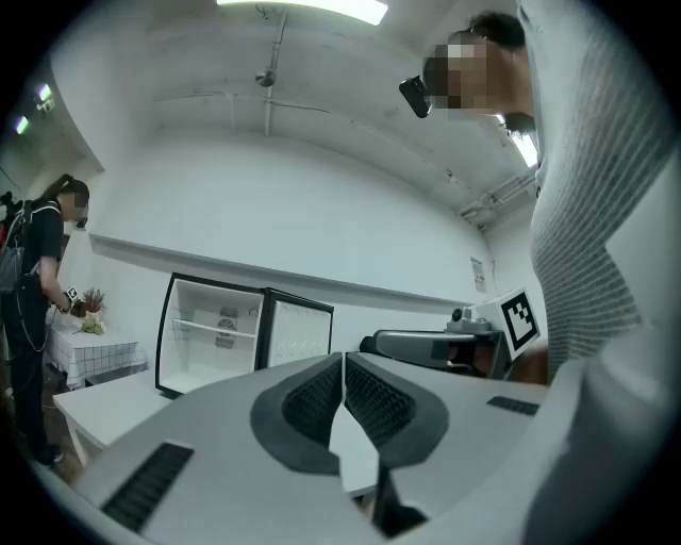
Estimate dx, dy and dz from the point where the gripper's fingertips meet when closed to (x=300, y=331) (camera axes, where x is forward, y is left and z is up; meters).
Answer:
(0.516, 0.175, -0.187)

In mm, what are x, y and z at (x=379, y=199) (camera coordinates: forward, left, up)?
(1714, -432, 838)

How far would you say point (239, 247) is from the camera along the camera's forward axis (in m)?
1.08

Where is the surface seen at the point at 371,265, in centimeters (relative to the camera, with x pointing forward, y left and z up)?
(142.5, -27.4, 6.6)

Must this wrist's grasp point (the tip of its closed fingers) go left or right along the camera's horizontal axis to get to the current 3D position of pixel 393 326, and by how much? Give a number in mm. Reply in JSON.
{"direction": "right", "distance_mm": 467}

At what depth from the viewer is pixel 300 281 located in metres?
1.22

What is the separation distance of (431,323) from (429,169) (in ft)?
6.46

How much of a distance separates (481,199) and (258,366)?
3316 mm

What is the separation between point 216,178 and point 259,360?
1.58 metres

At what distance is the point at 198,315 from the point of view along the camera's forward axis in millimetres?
603

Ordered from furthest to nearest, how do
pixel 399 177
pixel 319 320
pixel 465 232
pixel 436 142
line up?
pixel 465 232, pixel 399 177, pixel 436 142, pixel 319 320

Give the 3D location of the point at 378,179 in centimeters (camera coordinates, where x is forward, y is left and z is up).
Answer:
(182.8, -46.3, 117.8)

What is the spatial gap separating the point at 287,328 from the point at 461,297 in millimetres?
2166

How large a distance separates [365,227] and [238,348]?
139.0cm

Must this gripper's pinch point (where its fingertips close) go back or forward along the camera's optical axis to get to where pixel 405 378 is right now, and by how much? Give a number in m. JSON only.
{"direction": "back", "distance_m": 0.041}

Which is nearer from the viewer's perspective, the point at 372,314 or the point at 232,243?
the point at 232,243

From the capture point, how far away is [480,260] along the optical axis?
7.497 feet

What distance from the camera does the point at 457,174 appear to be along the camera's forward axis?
1.83 m

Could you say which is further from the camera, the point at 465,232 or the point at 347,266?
the point at 465,232

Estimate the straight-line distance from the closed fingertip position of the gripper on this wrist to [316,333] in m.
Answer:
0.65

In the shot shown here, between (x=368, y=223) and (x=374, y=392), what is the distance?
160.2 cm

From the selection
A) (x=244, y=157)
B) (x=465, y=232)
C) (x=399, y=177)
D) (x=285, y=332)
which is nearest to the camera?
(x=285, y=332)

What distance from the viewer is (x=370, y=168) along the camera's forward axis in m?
1.85

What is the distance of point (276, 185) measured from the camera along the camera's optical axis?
1.31 meters

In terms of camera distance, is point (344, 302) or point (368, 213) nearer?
point (344, 302)

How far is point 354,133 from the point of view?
58.99 inches

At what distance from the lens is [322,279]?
4.070 ft
